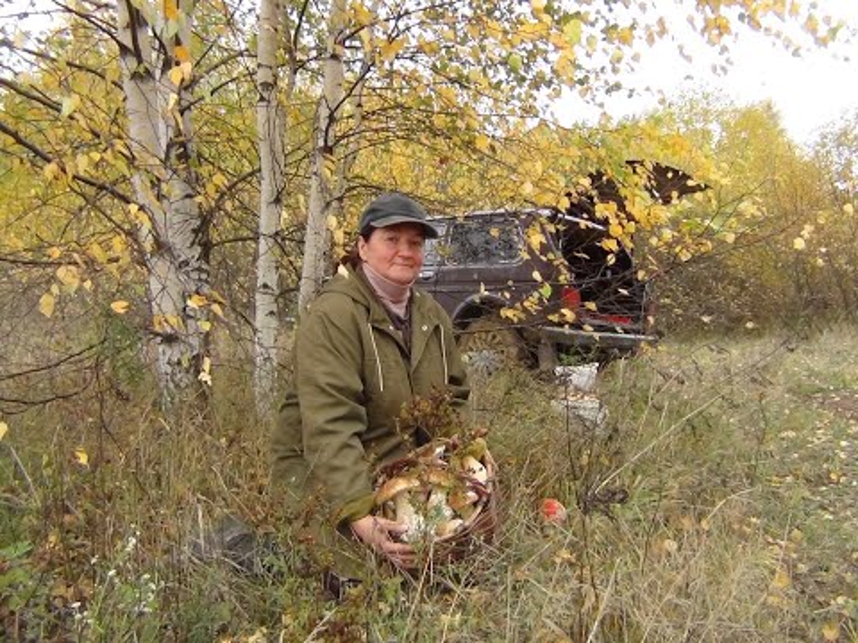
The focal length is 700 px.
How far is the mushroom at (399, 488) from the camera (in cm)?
232.4
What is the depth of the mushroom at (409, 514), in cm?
230.7
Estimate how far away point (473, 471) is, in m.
2.438
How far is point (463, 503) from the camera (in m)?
2.334
